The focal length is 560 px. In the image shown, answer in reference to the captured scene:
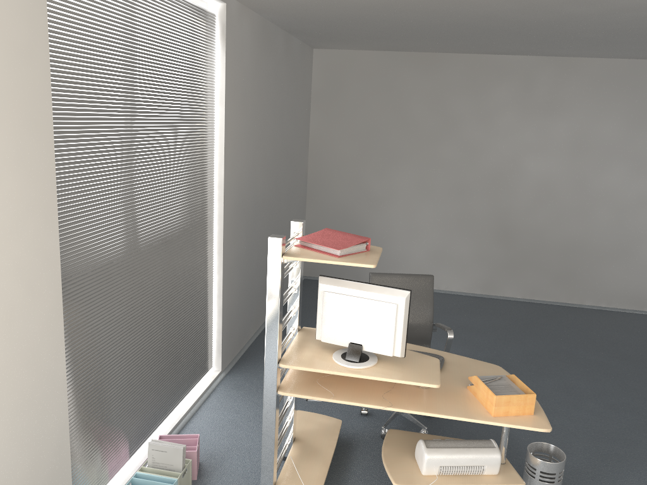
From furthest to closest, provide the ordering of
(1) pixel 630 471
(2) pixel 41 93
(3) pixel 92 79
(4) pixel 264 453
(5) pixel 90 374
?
(1) pixel 630 471 → (4) pixel 264 453 → (5) pixel 90 374 → (3) pixel 92 79 → (2) pixel 41 93

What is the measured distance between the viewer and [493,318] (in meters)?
6.46

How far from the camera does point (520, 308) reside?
687 cm

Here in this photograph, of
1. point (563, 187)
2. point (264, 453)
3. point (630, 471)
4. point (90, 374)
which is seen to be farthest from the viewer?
point (563, 187)

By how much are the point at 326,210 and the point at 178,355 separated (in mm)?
3823

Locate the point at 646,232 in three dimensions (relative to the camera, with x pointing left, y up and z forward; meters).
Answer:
(-3.89, 0.13, 6.74)

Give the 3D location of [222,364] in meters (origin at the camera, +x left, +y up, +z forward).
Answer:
(0.85, -1.02, 4.69)

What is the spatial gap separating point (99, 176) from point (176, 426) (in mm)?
1924

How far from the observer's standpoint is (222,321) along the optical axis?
459 cm

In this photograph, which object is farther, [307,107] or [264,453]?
[307,107]

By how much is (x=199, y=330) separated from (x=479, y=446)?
2.22 metres

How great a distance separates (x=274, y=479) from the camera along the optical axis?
10.2 ft

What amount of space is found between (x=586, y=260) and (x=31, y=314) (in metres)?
6.43

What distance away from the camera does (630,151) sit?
21.6 ft

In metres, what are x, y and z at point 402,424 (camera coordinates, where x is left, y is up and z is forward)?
(-0.58, -1.33, 4.11)

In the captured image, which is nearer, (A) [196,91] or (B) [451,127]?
(A) [196,91]

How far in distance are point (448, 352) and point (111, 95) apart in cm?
249

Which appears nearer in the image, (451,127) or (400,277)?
(400,277)

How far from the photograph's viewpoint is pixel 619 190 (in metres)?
6.70

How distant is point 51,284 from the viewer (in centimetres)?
240

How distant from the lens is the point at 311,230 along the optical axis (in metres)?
7.51

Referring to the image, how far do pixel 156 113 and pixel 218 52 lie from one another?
106 centimetres

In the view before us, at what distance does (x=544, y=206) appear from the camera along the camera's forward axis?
6.90 m
